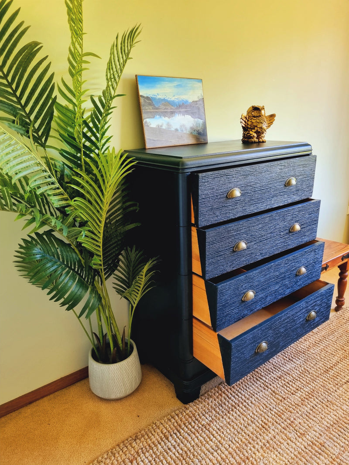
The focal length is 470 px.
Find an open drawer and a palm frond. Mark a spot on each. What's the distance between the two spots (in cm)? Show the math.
Open drawer: pixel (262, 331), depth ≈ 201.9 cm
Palm frond: pixel (112, 84), depth ≈ 188.7 cm
Offset in the image plane ≈ 120.3 cm
Depth offset = 201.9 - 188.7 = 13.2 cm
Total distance = √(offset in the image plane² + depth offset²) = √(120.3² + 13.2²) = 121.0 cm
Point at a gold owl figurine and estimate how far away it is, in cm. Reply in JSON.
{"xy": [255, 124], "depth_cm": 227.0}
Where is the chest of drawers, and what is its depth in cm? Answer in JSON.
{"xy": [227, 258], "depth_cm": 192.4}
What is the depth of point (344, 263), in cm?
280.2
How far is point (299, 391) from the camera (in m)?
2.211
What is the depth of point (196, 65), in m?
2.364
